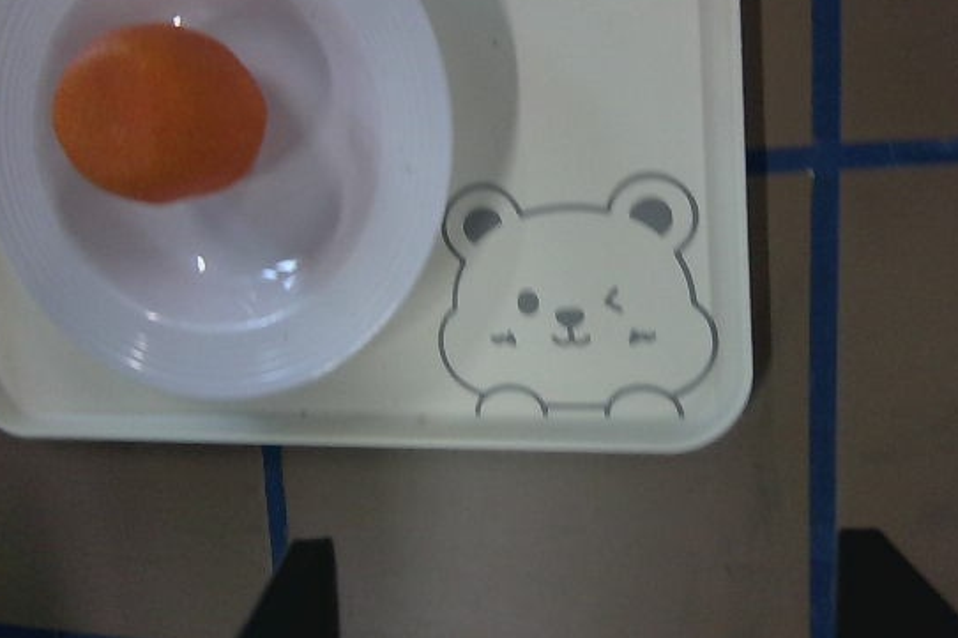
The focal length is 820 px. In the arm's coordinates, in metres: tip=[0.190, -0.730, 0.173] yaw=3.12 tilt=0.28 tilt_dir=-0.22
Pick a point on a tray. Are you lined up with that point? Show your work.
Tray: at (605, 45)
Going straight down, the gripper lands at: (669, 374)
Error right in the image ≈ -0.022 m
Error up in the image ≈ 0.130 m
Image right, in the arm's axes = (cos(yaw), sin(yaw)) = (cos(3.12), sin(3.12)) = (-1.000, 0.022)
Image up, in the arm's axes = (-sin(yaw), cos(yaw)) = (-0.022, -1.000)
Move = error right × image right + error up × image up = -0.022 × (-1.000, 0.022) + 0.130 × (-0.022, -1.000) = (0.019, -0.130) m
Goal = tip + move = (0.190, -0.730) + (0.019, -0.130) = (0.209, -0.860) m
Length of the move = √(0.019² + (-0.130)²) = 0.131 m
Lined up (within 0.02 m)? 0.131 ≥ 0.02, so no
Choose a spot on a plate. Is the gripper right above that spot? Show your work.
Plate: at (393, 96)
Going straight down, the gripper lands at: (669, 374)
Error right in the image ≈ -0.105 m
Error up in the image ≈ 0.114 m
Image right, in the arm's axes = (cos(yaw), sin(yaw)) = (cos(3.12), sin(3.12)) = (-1.000, 0.022)
Image up, in the arm's axes = (-sin(yaw), cos(yaw)) = (-0.022, -1.000)
Move = error right × image right + error up × image up = -0.105 × (-1.000, 0.022) + 0.114 × (-0.022, -1.000) = (0.102, -0.116) m
Goal = tip + move = (0.190, -0.730) + (0.102, -0.116) = (0.292, -0.846) m
Length of the move = √(0.102² + (-0.116)²) = 0.154 m
Lined up (within 0.02 m)? 0.154 ≥ 0.02, so no
